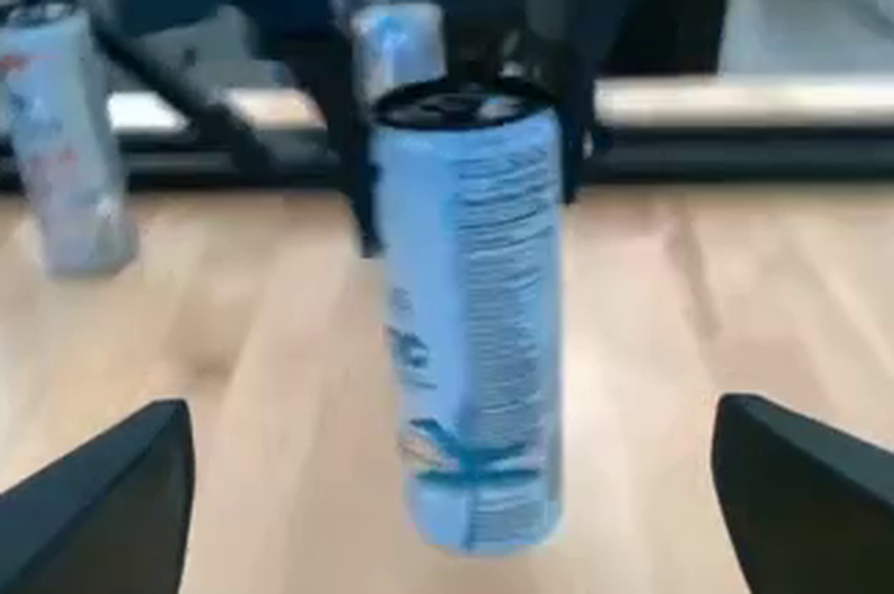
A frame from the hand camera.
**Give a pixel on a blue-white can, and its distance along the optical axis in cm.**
(480,320), 25.7 cm

